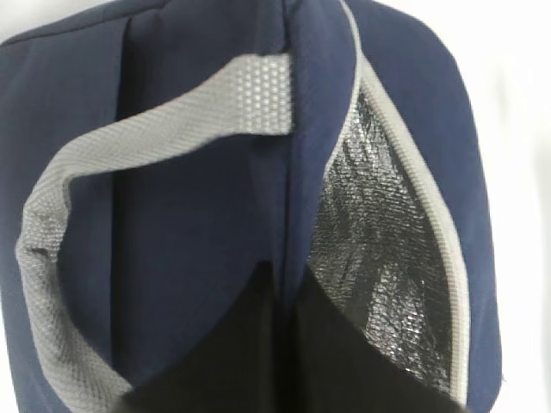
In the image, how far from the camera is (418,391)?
0.200ft

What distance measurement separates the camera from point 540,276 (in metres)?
0.496

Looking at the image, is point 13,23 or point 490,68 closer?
point 13,23

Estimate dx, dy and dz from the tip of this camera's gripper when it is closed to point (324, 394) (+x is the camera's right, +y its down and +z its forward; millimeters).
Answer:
(5, -4, -61)

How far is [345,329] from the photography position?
0.271 feet

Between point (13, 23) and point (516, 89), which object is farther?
point (516, 89)

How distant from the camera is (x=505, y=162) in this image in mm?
478

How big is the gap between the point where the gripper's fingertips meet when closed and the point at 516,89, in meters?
0.492

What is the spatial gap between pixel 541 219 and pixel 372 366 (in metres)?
0.523

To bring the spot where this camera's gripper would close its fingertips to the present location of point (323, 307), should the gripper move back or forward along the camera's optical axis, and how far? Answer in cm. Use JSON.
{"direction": "back", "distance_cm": 3.0}

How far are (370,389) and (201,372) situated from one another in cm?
2.5

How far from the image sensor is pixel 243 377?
0.210ft

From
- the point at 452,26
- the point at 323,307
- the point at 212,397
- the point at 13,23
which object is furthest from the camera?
the point at 452,26

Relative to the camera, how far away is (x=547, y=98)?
0.522 m

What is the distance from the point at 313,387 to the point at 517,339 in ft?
1.667

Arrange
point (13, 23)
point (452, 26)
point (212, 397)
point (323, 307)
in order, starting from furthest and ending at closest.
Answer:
point (452, 26), point (13, 23), point (323, 307), point (212, 397)

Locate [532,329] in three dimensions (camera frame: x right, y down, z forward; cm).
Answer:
(29.3, 15.6, 48.8)

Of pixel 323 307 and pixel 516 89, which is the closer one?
pixel 323 307

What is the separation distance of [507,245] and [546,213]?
80 mm

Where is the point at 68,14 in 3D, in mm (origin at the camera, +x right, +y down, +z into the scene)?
(-147, -127, 304)

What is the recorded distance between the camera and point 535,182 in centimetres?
49.8

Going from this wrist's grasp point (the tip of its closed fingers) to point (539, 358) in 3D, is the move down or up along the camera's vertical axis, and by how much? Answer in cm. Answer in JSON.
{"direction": "down", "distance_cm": 16.1}

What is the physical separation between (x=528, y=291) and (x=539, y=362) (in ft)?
0.287

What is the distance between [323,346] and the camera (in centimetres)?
7.6

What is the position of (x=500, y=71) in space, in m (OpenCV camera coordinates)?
(0.256, -0.137, 0.486)

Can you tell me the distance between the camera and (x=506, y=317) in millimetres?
467

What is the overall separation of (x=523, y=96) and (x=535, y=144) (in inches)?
2.26
